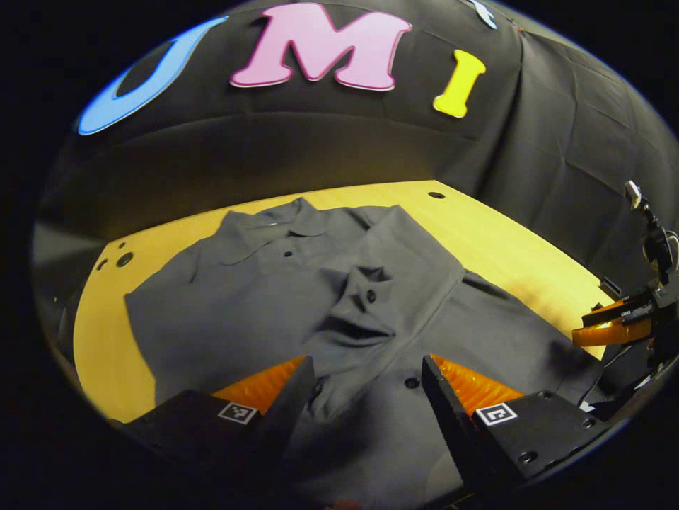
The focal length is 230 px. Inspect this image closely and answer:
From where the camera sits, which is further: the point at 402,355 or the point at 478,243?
the point at 478,243

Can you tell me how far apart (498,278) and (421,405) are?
10.67 inches

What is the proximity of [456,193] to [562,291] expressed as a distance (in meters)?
0.474

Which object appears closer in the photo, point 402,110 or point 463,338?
point 463,338

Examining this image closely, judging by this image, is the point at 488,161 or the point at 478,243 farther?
the point at 488,161

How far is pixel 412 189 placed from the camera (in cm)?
61.3

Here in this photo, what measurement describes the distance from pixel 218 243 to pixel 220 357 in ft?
0.825

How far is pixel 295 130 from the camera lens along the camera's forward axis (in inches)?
16.31

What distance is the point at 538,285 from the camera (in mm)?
279

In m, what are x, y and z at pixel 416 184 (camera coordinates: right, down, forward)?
(0.238, -0.256, 0.653)

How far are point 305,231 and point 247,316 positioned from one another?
207 millimetres

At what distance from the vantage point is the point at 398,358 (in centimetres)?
18.7

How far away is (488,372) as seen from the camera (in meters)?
0.161

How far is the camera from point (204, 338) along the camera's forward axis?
205 mm

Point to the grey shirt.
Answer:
[370,312]

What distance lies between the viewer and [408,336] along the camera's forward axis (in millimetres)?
200

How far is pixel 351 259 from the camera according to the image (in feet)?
1.024

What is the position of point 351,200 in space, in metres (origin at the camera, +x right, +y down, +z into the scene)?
(0.028, -0.152, 0.538)
